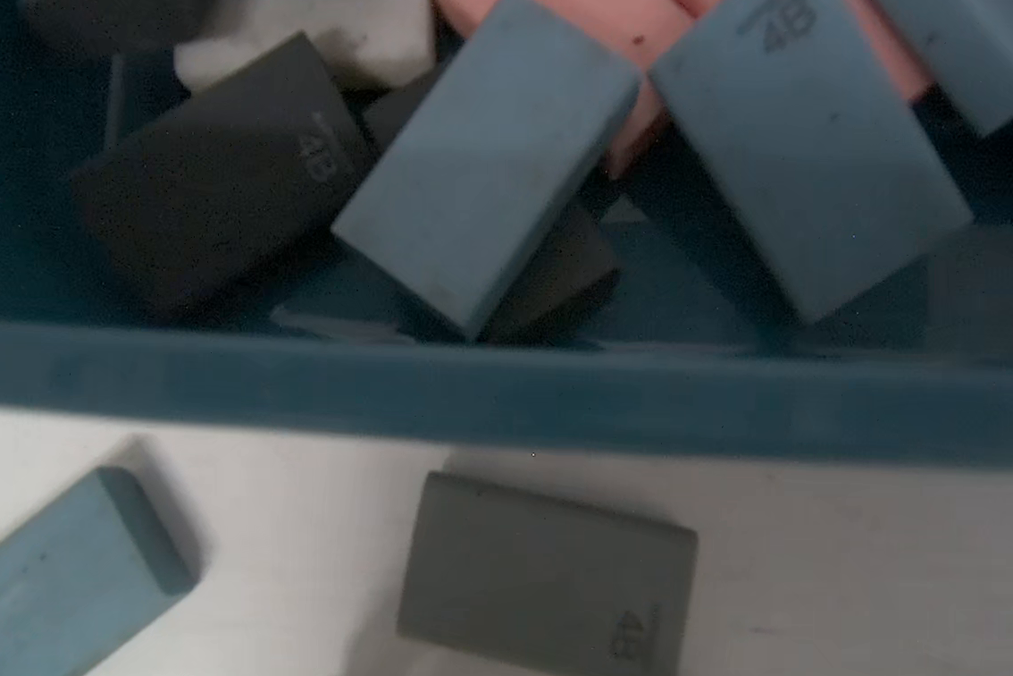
Cutting the photo along a vertical line between the blue eraser seen at <799, 125> and the dark eraser seen at <239, 173>, which half, left or right, would the dark eraser seen at <239, 173> end up in?

Left.

In the picture, is moving to the dark eraser seen at <239, 173> from the centre a move away from or towards the right edge?

Away from.

